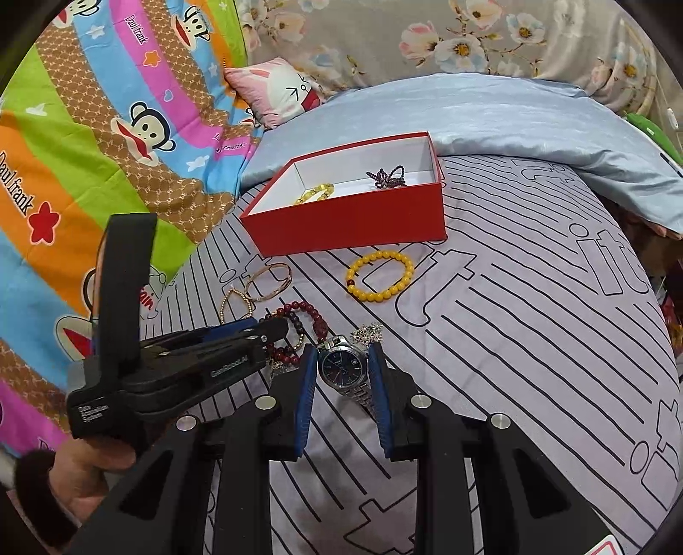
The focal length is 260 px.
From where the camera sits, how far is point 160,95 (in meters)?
0.442

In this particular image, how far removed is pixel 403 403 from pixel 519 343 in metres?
0.138

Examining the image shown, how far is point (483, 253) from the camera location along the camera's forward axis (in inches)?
8.99

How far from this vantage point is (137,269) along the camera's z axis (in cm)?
9.9

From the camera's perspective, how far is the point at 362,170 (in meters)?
0.393

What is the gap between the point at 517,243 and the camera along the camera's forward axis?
22.1 centimetres

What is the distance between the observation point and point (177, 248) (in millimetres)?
437

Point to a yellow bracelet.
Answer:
(308, 194)

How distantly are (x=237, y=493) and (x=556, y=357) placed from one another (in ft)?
0.672

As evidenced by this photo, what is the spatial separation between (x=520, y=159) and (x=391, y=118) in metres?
0.329

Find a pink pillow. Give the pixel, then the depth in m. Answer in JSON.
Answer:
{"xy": [278, 90], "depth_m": 0.803}

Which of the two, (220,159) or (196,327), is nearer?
(196,327)

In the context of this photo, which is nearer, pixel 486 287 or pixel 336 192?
pixel 486 287

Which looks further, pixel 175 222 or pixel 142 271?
pixel 175 222

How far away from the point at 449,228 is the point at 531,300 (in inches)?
4.80

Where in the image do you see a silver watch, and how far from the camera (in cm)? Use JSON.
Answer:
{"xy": [344, 369], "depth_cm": 12.4}

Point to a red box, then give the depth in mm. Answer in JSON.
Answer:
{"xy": [354, 217], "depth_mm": 258}

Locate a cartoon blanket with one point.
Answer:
(85,149)

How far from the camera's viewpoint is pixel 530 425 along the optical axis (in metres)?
0.122

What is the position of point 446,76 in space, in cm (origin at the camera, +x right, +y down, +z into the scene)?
(42.4, -86.7, 76.6)

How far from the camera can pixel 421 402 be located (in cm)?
7.6

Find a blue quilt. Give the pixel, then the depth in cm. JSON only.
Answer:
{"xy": [512, 115], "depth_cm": 40.9}

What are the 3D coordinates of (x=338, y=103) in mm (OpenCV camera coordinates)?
(-19, -742, 881)
